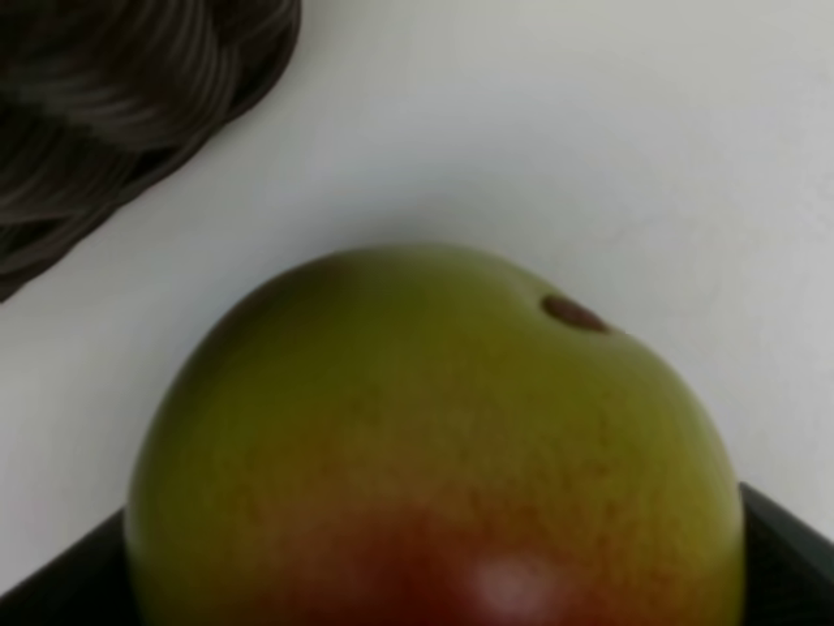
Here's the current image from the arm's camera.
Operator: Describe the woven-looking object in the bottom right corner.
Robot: It's in the top left corner, not bottom right
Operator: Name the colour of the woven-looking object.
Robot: Dark brown
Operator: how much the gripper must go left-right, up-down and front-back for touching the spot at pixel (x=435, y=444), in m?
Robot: left 0.003 metres / up 0.036 metres / back 0.038 metres
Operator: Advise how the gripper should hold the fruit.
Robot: Gently, to avoid bruising it
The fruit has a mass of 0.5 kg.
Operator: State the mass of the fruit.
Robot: The fruit has a mass of 0.5 kg.
